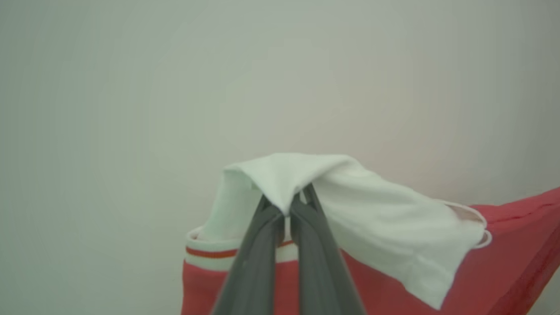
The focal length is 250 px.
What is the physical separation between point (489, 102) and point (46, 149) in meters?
0.636

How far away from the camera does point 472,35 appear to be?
392 mm

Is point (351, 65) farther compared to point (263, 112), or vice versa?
point (351, 65)

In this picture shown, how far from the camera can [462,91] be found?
1.303 ft

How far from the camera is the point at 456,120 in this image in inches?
15.72

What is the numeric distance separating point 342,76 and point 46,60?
1.001 ft

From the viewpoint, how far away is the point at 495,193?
470 millimetres

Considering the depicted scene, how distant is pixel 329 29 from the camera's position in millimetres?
300

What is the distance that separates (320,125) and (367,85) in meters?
0.090

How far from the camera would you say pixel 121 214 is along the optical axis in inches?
9.57

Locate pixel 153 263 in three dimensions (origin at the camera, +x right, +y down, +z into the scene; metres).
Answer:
(-0.136, 0.115, 0.258)

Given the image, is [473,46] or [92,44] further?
[473,46]

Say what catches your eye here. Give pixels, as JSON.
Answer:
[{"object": "garment", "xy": [390, 226]}]

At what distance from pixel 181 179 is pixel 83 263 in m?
0.126

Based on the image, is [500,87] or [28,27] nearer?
[28,27]

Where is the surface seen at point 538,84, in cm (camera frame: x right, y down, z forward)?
(55.1, -15.7, 48.3)

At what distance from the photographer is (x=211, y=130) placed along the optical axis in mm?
265

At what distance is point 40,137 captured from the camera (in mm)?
214
